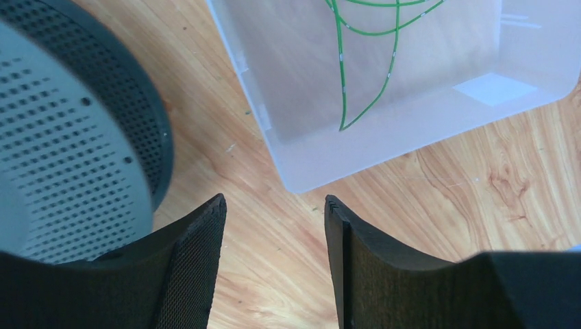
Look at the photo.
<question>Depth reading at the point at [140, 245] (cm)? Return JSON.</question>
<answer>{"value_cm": 8.1}</answer>
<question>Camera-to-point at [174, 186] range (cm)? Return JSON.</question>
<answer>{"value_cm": 22.3}</answer>
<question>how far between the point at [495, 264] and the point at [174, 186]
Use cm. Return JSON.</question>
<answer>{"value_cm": 21.9}</answer>
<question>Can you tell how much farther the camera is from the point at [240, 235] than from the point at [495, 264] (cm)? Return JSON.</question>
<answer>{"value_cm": 22.4}</answer>
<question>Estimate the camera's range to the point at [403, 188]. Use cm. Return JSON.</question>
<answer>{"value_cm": 25.7}</answer>
